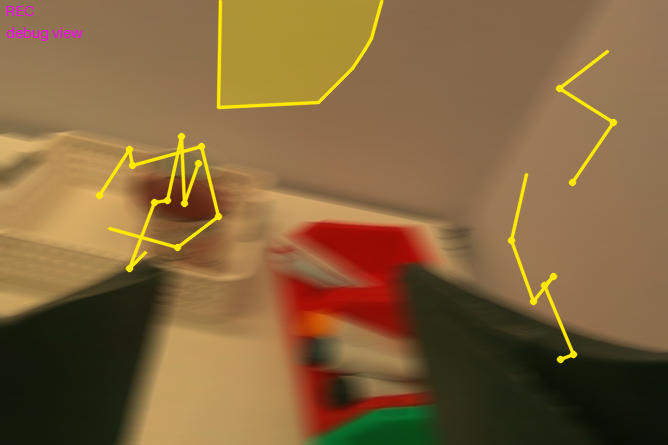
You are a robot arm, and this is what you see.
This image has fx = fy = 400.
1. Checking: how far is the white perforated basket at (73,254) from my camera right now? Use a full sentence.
Along the camera's viewing axis, the white perforated basket at (73,254) is 39.2 cm out.
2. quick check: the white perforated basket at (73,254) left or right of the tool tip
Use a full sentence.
To bring the tool in line with the white perforated basket at (73,254), nudge it left.
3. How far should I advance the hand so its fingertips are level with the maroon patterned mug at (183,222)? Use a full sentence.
In the pointing direction, the distance still to close between the jaws and the maroon patterned mug at (183,222) is 16.5 cm.
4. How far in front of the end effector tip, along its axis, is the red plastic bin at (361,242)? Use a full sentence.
In the gripper's forward direction, the gap from the tips to the red plastic bin at (361,242) measures 23.5 cm.
